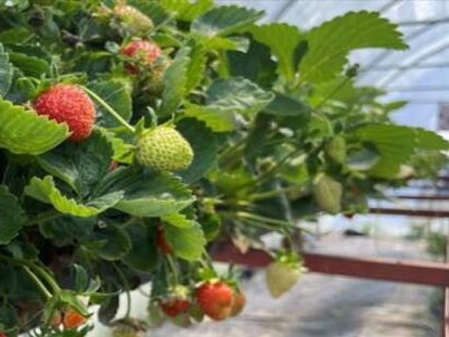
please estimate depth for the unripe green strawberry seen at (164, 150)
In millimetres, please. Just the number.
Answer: 639
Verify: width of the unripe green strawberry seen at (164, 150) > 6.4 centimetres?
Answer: No
